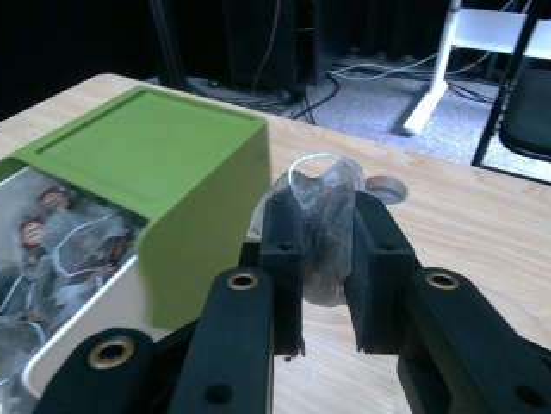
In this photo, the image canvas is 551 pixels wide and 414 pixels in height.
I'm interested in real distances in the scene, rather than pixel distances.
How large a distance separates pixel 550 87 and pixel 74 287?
1.081m

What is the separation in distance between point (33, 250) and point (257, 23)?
141.1 cm

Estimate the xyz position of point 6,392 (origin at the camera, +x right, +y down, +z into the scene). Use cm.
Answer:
(-14.4, 9.9, 20.2)

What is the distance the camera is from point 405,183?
407mm

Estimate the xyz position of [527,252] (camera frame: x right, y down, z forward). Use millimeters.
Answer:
(227, 41, 330)

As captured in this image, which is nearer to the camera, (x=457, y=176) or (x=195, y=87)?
(x=457, y=176)

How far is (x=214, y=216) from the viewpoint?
0.252 meters

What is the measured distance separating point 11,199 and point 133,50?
4.495 feet

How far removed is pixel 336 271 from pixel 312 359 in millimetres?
204

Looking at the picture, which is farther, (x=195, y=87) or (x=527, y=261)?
(x=195, y=87)

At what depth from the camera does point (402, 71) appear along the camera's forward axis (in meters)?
1.908

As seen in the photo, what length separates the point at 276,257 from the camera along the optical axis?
0.078 metres

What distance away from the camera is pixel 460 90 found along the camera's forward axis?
68.26 inches

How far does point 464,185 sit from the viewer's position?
40.0 cm

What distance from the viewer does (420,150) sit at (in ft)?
4.643

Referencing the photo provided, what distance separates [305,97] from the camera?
5.794 ft

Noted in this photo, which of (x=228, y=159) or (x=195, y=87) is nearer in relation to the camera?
(x=228, y=159)

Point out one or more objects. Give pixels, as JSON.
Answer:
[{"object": "clear tea bag", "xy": [322, 211]}]
